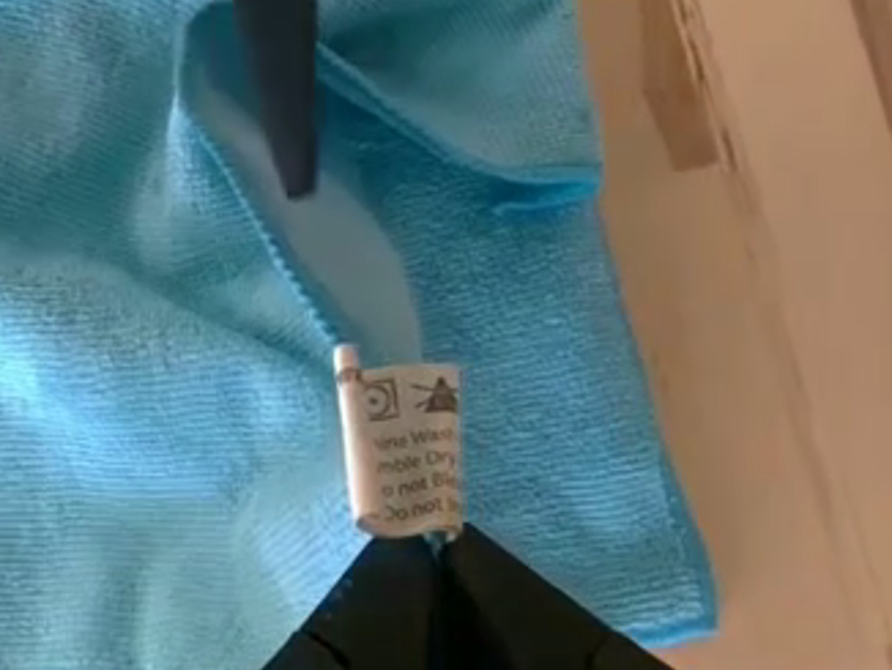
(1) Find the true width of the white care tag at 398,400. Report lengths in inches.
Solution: My estimate is 0.5in.
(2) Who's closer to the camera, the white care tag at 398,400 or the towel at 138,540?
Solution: Looks like the white care tag.
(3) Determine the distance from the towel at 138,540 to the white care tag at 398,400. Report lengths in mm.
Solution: Around 129mm.
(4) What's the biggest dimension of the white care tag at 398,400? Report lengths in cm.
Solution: Roughly 1.8cm at its longest.
